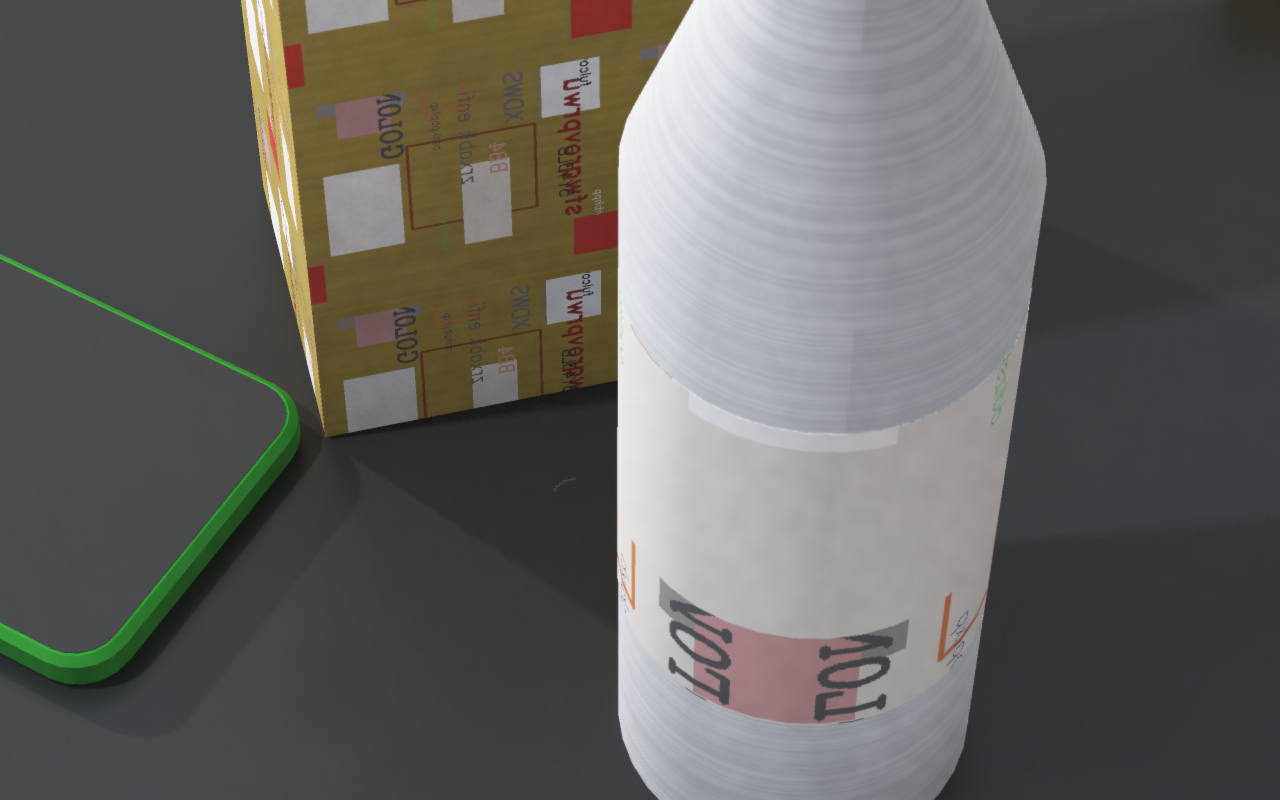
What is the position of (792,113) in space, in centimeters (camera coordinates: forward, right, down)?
(45.0, 2.0, -3.7)

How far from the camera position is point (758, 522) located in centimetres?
50.3

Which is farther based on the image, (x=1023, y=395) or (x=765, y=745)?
(x=1023, y=395)

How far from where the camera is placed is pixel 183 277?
652 millimetres

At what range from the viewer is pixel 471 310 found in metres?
0.610

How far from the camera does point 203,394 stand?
0.624 metres

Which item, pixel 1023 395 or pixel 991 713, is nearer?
pixel 991 713

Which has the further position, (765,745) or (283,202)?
(283,202)

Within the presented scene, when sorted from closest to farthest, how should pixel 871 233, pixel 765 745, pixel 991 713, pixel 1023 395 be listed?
pixel 871 233
pixel 765 745
pixel 991 713
pixel 1023 395

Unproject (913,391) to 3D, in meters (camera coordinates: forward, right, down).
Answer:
(0.480, 0.038, -0.001)

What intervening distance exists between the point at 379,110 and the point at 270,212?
9.9 centimetres

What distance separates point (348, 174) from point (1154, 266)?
0.547 ft

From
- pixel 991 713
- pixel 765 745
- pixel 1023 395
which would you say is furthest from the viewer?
pixel 1023 395

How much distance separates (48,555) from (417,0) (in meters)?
0.125

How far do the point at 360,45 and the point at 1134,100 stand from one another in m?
0.192

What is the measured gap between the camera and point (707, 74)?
18.02 inches

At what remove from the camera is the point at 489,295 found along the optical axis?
0.608 metres

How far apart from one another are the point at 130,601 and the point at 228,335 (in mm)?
67

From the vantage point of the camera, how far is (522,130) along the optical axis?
0.577m

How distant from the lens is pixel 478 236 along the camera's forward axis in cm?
59.5

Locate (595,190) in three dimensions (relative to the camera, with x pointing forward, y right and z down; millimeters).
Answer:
(593, -8, -36)

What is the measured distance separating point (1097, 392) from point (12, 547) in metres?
0.198

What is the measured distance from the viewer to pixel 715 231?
1.524 feet
